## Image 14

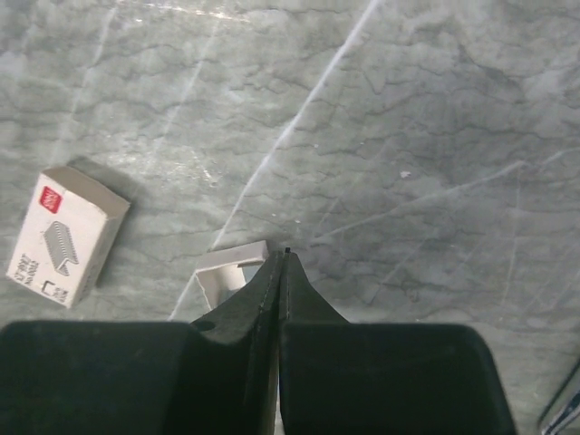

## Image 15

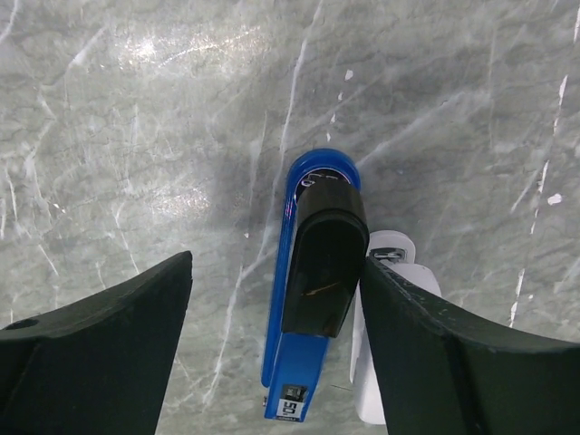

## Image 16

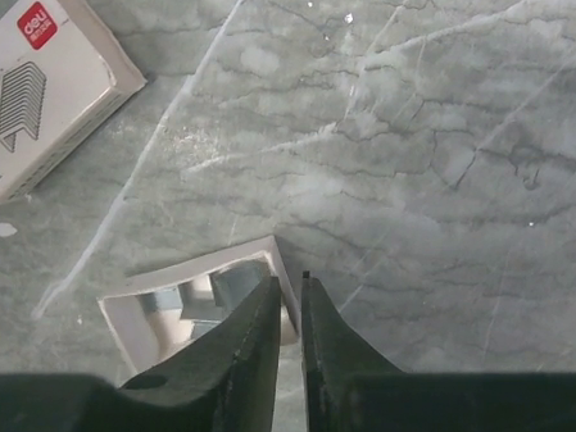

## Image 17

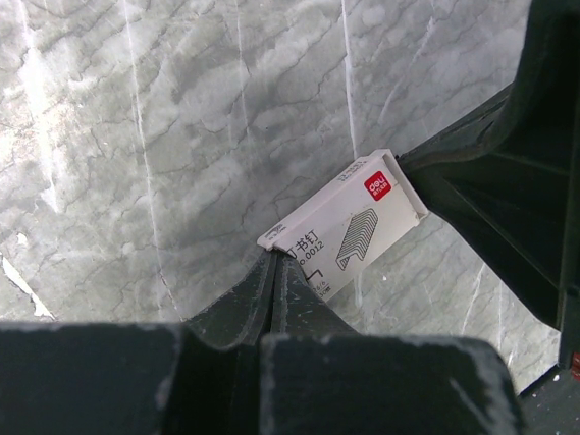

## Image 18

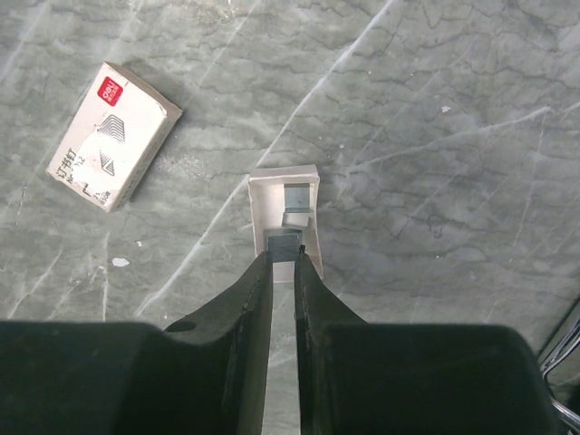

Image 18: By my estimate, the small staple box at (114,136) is 5.5 inches from the camera.
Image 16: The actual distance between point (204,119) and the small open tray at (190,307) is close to 2.3 inches.
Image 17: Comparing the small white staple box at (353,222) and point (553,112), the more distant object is the small white staple box at (353,222).
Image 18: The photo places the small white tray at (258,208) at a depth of 6.5 inches.
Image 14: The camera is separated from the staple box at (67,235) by 5.5 inches.
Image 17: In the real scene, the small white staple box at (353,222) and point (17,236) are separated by 4.3 inches, point to point.
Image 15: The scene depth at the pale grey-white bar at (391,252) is 7.5 inches.
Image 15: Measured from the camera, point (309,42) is 6.2 inches away.
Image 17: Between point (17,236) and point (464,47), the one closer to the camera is point (17,236).
